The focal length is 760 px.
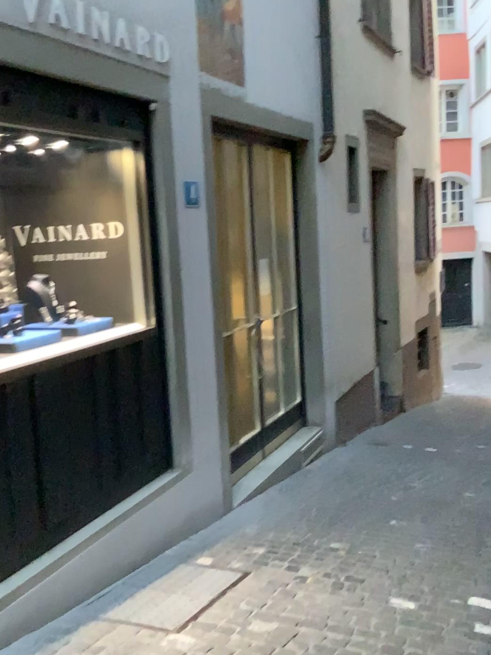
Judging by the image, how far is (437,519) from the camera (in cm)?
495

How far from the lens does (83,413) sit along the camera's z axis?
11.9 ft

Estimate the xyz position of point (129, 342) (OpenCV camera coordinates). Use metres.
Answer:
(-0.62, 0.08, 4.00)

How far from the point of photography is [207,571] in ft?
12.8

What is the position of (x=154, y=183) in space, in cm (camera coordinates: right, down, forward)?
(-51, -81, 423)

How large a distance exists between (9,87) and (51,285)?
4.96ft

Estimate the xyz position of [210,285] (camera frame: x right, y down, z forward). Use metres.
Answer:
(-0.22, -0.26, 4.76)

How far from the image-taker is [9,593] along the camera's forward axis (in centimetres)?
305

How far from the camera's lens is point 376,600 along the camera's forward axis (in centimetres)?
355

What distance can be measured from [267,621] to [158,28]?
3.10 m

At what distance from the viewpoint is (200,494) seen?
4.68 m

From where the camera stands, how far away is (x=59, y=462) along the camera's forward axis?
11.3 feet

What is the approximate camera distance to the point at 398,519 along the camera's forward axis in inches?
193

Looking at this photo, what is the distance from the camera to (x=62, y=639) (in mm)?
3039

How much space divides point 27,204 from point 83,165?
489mm
